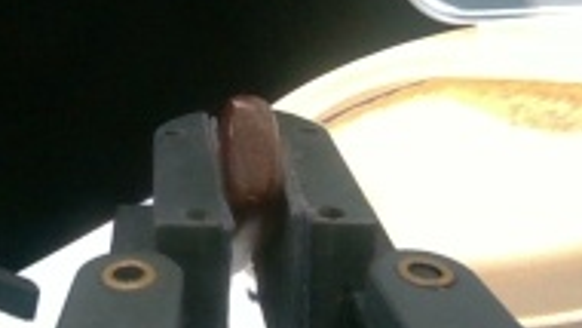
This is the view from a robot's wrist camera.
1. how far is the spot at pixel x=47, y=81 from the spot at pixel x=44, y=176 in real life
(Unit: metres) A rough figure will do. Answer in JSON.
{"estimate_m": 0.18}
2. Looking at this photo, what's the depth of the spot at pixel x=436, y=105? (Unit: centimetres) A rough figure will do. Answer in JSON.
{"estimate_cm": 32}
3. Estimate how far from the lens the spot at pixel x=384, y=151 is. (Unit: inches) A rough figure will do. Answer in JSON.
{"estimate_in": 12}
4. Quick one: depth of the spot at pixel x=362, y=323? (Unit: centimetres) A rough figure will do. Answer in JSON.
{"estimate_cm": 8}
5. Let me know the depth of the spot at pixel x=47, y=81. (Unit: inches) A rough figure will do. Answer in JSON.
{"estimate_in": 47}
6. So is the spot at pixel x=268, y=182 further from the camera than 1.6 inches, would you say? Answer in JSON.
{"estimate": true}
